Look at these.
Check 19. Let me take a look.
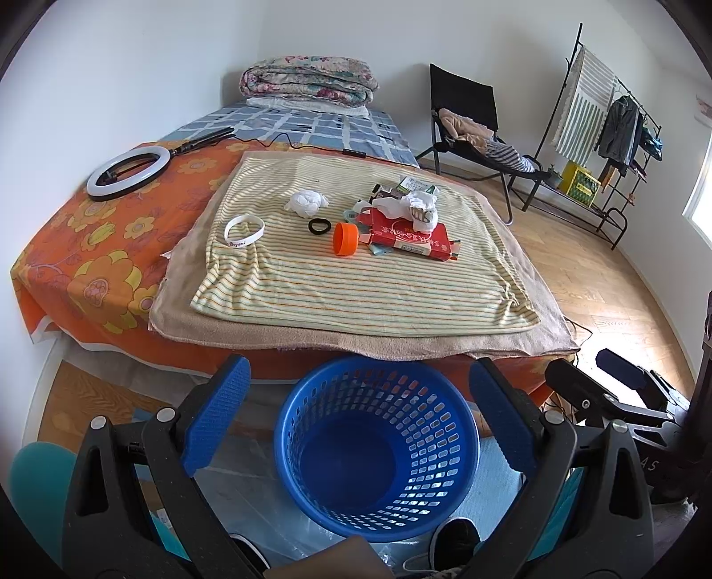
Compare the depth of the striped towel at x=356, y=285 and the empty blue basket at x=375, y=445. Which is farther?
The empty blue basket.

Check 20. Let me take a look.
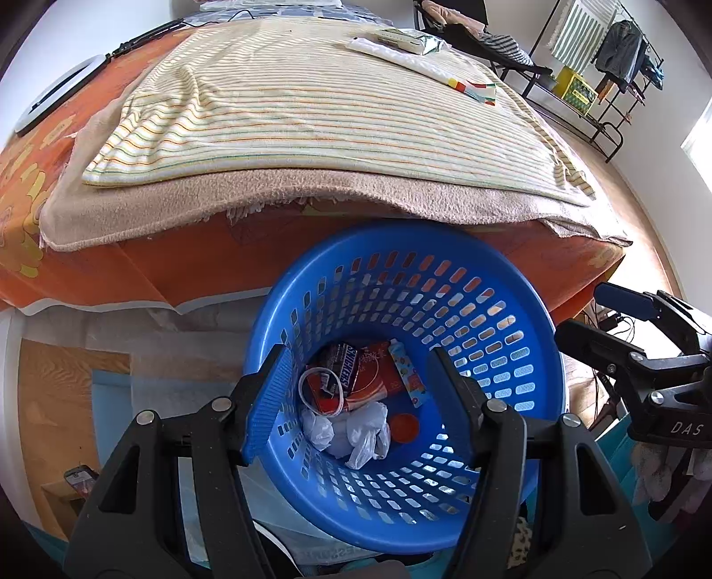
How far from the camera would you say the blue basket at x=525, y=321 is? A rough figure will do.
About 9 inches.

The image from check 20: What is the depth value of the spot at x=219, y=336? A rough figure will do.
About 15 inches.

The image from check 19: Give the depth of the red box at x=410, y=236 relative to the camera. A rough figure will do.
About 16 inches.

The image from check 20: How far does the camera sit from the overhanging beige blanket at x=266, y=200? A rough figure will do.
About 5 inches.

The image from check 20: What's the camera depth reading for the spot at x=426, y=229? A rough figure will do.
About 8 inches.

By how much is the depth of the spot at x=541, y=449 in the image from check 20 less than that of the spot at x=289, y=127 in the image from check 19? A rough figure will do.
35 inches.

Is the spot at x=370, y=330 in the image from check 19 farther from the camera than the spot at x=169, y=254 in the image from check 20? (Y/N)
Y.

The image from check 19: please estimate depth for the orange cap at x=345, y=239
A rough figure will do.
About 14 inches.

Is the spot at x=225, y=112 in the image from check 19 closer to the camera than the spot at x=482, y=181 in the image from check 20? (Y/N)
N.

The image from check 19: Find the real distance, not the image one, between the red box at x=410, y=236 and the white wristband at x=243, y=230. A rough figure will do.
About 10 inches.

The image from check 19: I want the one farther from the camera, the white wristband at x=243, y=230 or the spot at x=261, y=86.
The spot at x=261, y=86.

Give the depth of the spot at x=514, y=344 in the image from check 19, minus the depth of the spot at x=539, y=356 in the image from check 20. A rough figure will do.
6 inches.

